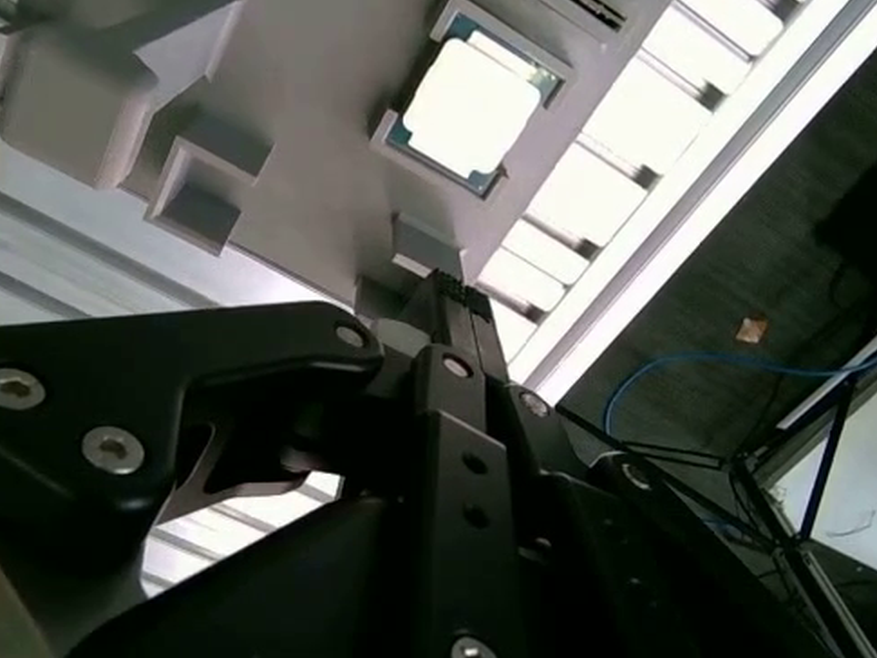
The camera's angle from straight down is 31°.
